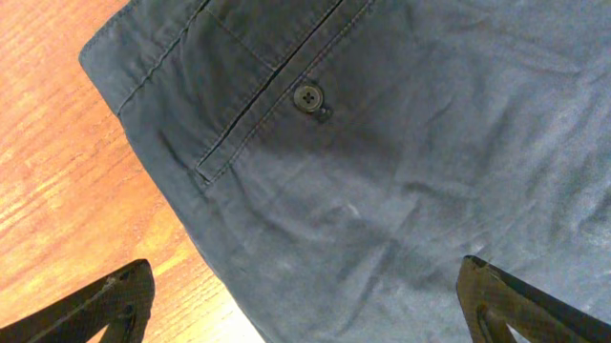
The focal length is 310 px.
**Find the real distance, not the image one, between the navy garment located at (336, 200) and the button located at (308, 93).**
About 2.3 in

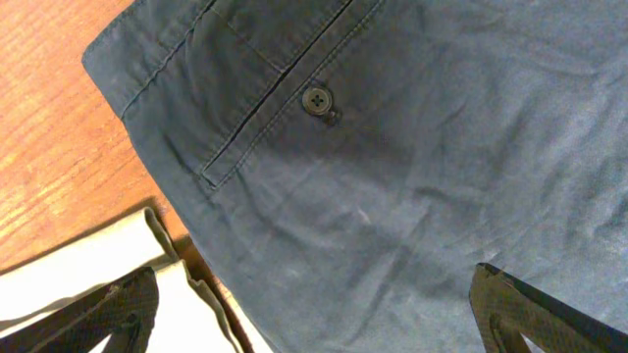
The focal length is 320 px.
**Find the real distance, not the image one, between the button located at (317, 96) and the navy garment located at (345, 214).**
About 2.5 in

